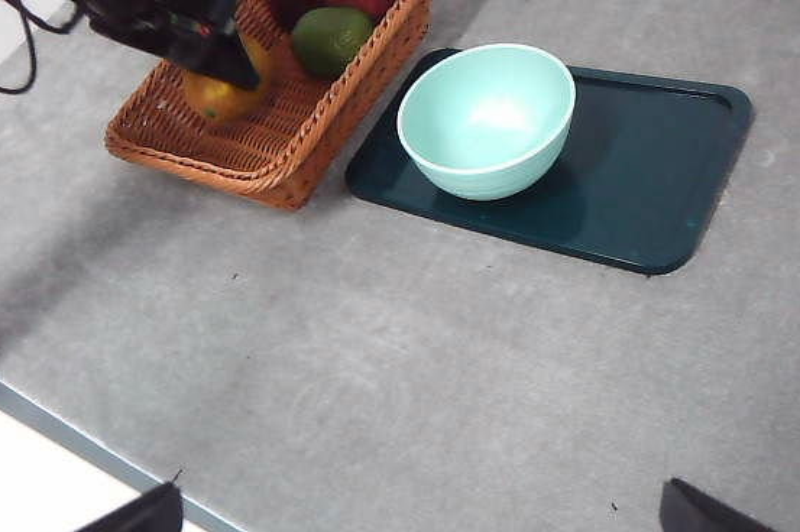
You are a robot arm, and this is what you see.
Keeping the bowl at (485, 116) where it is, which way must the fruit at (330, 35) be moved to reach it, right or left? Answer: Right.
I need the image direction: is the fruit at (330, 35) up or down from the bowl at (485, 116) in this shot? Answer: Up.
I need to know whether the bowl at (485, 116) is narrow enough for fingers that open to 7 cm. Is it? True or false? Answer: False.
